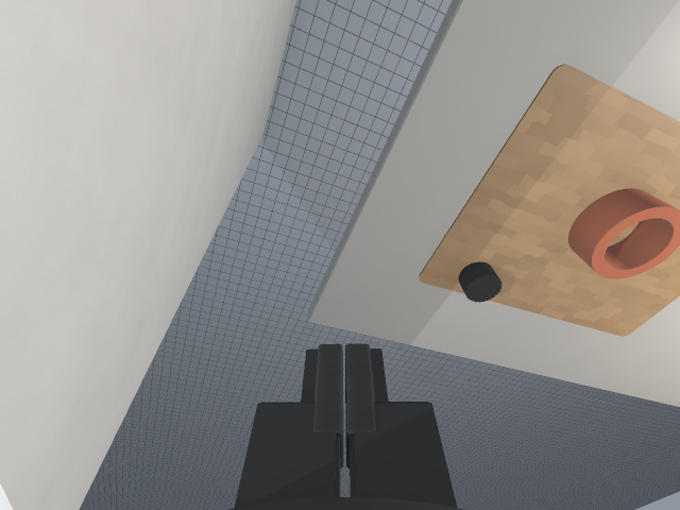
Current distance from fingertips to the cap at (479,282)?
Approx. 0.387 meters.
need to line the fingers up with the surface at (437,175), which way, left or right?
Right.
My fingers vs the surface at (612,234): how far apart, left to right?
0.318 meters to the right.
